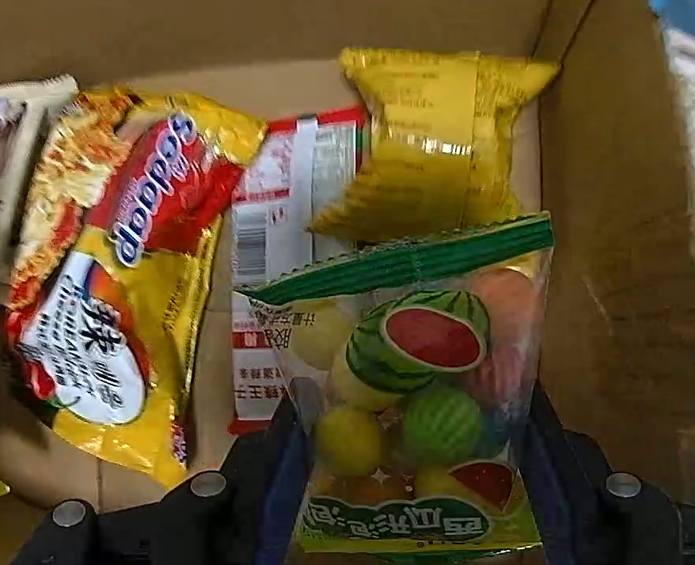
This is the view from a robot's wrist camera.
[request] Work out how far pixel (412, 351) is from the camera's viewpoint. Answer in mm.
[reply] 90mm
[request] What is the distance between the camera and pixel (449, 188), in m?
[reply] 0.154m
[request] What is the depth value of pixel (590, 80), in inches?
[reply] 5.2in
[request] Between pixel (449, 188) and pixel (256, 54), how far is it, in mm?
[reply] 124mm
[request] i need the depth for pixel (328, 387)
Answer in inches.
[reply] 3.8in
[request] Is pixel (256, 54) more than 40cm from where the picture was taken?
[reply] no
